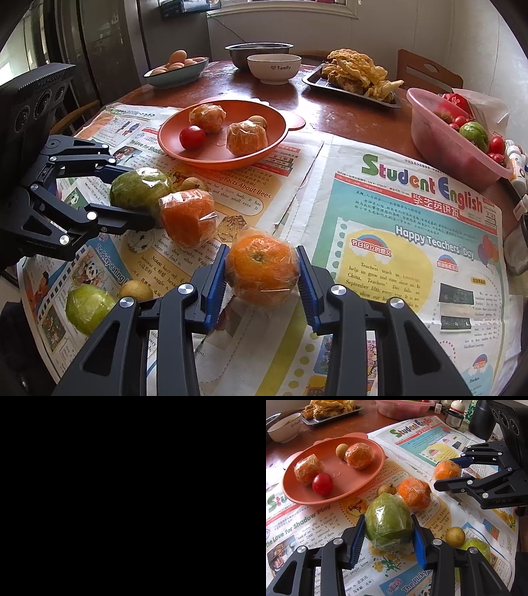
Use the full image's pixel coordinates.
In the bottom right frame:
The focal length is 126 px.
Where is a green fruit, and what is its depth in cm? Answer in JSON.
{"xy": [388, 521], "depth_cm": 9.0}
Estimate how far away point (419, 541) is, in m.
0.080
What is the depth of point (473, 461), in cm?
15.6
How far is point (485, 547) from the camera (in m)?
0.083
